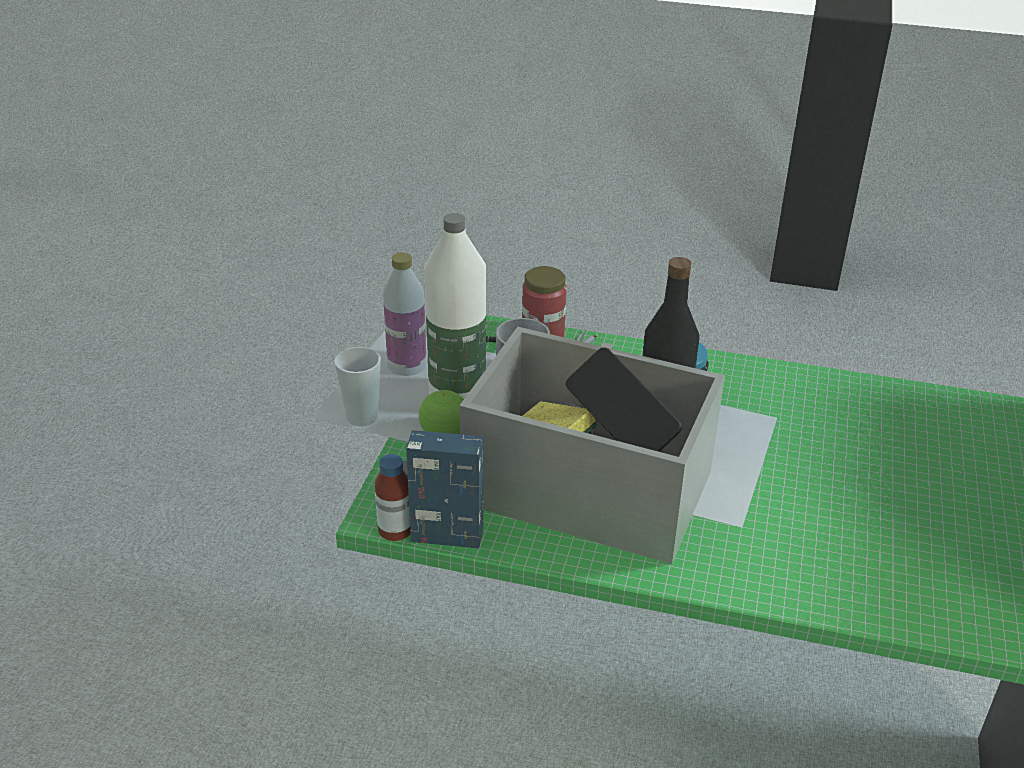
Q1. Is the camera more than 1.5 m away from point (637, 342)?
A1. Yes

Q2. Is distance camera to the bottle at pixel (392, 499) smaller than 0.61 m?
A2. No

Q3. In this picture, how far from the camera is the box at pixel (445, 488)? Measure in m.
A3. Around 1.49 m

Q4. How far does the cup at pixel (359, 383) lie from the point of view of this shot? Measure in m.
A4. Around 1.69 m

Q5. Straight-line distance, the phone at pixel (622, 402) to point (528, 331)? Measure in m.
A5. Around 0.19 m

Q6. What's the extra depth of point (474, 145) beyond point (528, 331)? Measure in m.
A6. Around 2.79 m

